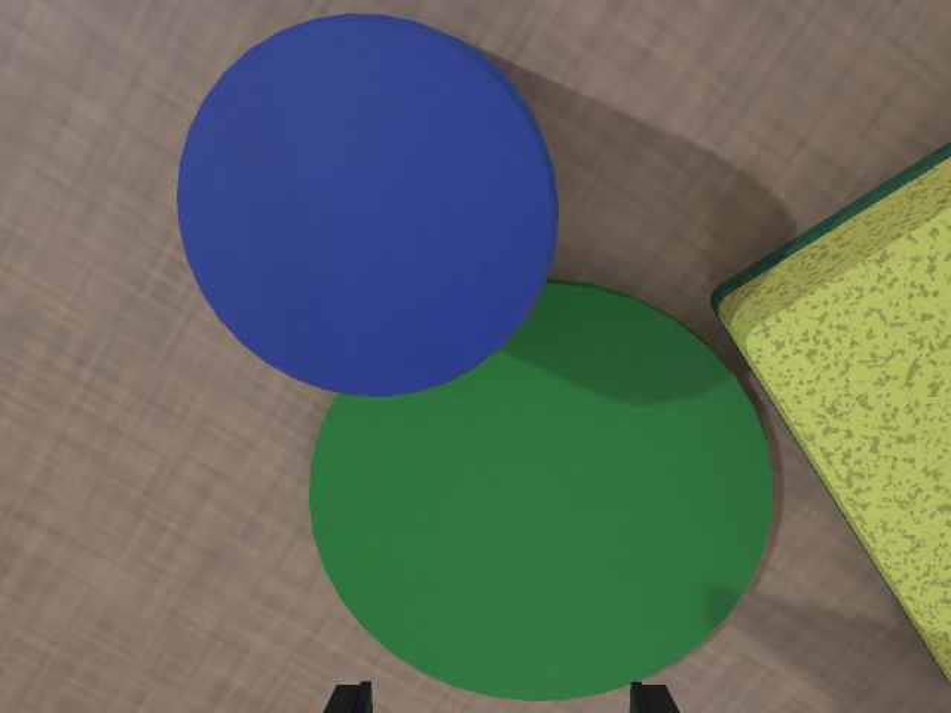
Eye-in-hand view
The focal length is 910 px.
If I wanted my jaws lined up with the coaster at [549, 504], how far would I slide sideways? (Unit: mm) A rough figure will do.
Right by 10mm
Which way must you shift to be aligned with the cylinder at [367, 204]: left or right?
Left
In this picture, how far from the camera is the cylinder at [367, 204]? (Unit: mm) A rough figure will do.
About 109mm
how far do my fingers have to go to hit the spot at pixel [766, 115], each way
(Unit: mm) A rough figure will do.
Right by 46mm, up by 68mm and forward by 71mm
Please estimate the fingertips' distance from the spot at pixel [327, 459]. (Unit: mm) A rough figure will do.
About 78mm
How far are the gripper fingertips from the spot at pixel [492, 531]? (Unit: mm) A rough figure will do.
About 71mm
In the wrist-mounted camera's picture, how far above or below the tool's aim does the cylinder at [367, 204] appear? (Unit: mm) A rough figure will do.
Up by 59mm
